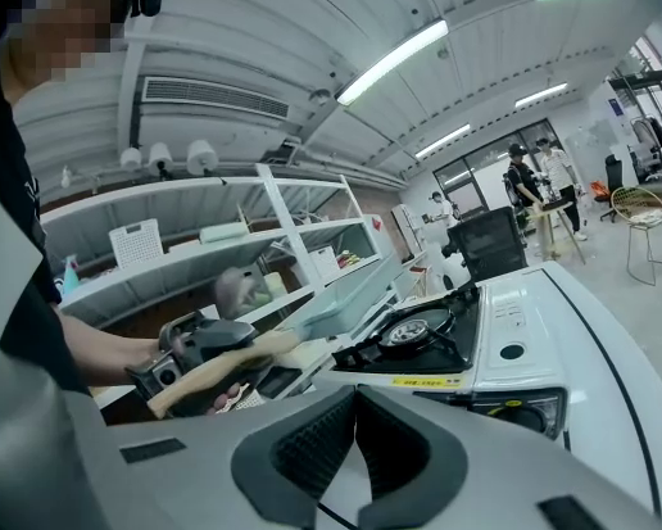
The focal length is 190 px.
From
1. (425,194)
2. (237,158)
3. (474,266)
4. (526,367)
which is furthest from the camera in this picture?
(425,194)

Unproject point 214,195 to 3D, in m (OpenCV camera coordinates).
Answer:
(-0.784, -0.474, 1.222)

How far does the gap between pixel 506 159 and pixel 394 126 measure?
9.660ft

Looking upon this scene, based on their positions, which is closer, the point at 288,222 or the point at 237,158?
the point at 288,222

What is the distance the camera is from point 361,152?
334.6 cm

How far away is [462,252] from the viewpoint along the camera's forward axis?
1.289m

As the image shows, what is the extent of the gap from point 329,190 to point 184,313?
1.661 metres

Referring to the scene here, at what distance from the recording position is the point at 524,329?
0.453ft

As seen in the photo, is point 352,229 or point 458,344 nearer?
point 458,344

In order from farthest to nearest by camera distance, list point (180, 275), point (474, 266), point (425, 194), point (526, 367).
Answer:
point (425, 194) → point (474, 266) → point (180, 275) → point (526, 367)

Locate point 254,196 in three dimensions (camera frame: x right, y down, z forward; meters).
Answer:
(-0.608, -0.542, 1.502)

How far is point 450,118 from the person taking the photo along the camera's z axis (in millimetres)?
2594

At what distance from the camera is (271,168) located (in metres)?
2.220

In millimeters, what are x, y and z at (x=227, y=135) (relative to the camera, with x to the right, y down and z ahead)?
(-954, -1180, 1553)

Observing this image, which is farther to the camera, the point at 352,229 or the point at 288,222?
the point at 352,229

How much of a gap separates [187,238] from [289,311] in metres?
1.067

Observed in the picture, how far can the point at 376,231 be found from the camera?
7.256 ft

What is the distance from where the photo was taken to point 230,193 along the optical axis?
128.8 centimetres

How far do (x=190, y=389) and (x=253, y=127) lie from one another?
82.78 inches

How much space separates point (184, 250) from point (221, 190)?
547mm

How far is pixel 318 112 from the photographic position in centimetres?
201.7

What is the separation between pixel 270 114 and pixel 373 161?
2.661m

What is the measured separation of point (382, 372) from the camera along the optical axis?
0.705 feet
